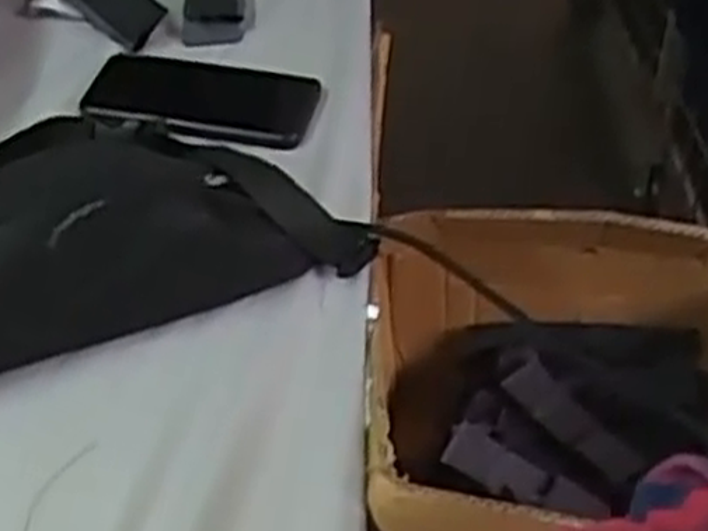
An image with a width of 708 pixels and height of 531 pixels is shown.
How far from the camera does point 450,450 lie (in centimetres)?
99.4

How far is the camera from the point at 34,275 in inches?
23.54

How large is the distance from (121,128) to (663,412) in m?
0.628

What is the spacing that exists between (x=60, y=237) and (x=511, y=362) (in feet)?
1.921

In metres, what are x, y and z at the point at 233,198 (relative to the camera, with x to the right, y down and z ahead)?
(-0.069, -0.039, 0.625)

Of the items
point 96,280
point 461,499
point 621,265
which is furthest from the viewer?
point 621,265

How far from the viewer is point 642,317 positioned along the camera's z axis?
43.41 inches

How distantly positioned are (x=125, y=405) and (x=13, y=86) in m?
0.333

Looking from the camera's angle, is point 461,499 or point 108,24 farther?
point 108,24

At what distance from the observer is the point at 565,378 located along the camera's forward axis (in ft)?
3.581

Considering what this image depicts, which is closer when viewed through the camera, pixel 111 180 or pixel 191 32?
pixel 111 180

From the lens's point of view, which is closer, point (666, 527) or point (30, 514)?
point (666, 527)

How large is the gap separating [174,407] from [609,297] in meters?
0.612

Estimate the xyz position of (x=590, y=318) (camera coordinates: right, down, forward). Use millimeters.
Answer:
(235, 53, 1109)

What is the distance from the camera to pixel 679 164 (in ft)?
4.996

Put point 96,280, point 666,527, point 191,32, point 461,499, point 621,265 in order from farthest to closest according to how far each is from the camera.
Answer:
point 621,265 > point 191,32 > point 96,280 > point 461,499 > point 666,527

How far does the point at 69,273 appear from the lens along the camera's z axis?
609 mm

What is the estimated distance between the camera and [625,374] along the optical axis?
3.627 feet

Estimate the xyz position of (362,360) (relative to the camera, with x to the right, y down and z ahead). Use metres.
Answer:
(0.005, 0.054, 0.619)

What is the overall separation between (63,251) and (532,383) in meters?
0.590

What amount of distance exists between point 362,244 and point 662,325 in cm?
56.2

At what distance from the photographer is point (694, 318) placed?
1100 mm

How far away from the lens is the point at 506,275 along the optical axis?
3.341ft
